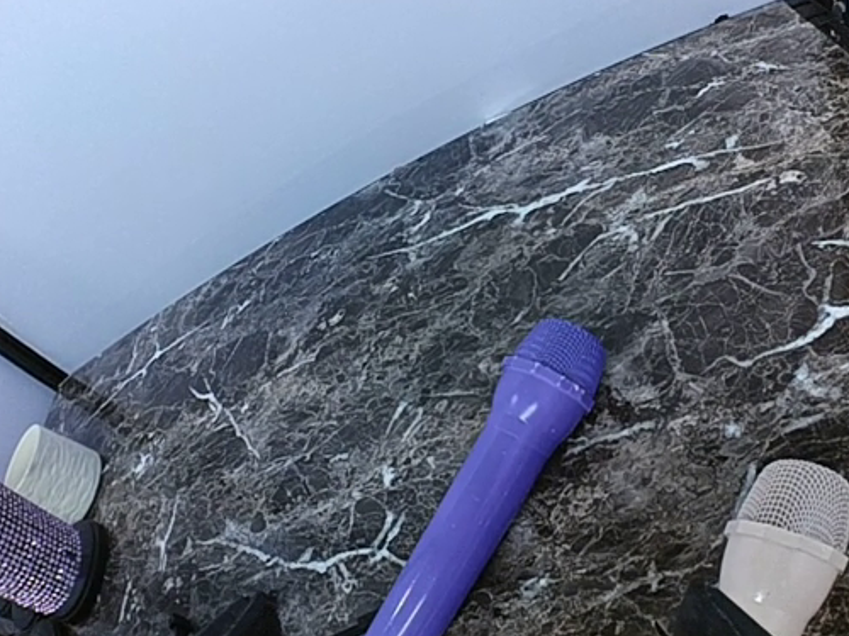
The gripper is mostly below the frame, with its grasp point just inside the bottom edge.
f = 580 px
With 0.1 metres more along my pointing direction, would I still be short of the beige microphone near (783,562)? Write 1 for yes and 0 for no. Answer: 0
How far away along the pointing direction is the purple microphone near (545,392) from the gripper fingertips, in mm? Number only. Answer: 165
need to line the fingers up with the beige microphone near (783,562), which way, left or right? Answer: right
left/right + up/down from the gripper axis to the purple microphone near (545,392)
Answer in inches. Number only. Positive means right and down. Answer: [+1.2, +2.1]
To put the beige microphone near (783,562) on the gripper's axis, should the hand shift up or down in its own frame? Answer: down
